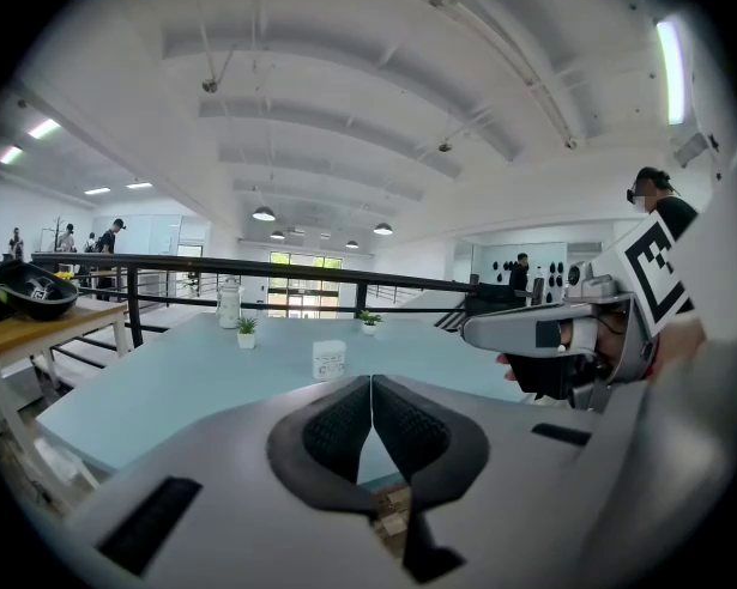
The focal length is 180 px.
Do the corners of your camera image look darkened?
Yes, the corners fade to black around a rounded, wide-angle view.
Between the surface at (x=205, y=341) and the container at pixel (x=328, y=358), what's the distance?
41 cm
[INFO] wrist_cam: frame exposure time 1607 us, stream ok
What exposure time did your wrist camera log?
1607 us
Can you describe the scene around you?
I'm in a bright, white indoor space with a curved ceiling and hanging lamps. In front of my gripper is a pale blue table holding a few small items, with a dark railing behind it. Several people are standing around the room, and another gripper-like device is being held on the right.
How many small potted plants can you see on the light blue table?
Two
